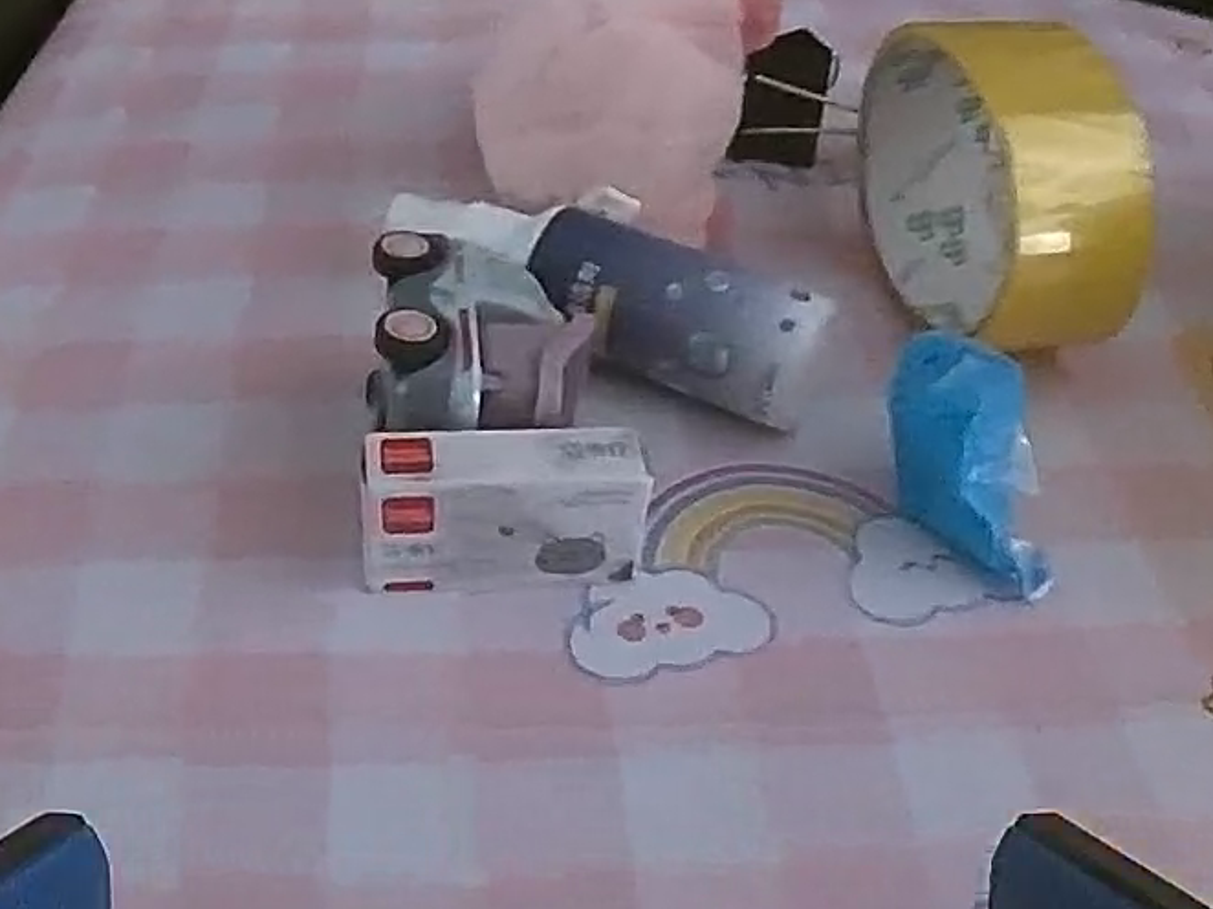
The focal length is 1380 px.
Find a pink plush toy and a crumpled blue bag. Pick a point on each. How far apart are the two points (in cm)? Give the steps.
Pink plush toy: at (614, 92), depth: about 33.0 cm
Crumpled blue bag: at (961, 455), depth: about 27.6 cm
Offset across the image: about 11.5 cm
Depth offset = 33.0 - 27.6 = 5.4 cm
Distance = sqrt(offset across the image^2 + depth offset^2) = sqrt(11.5^2 + 5.4^2) = 12.7 cm
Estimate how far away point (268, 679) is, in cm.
25.8
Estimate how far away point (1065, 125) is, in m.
0.30
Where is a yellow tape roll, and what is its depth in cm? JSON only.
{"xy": [1014, 182], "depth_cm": 29.4}
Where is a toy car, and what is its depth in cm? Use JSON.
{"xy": [438, 328], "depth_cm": 27.2}
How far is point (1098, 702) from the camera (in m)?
0.26
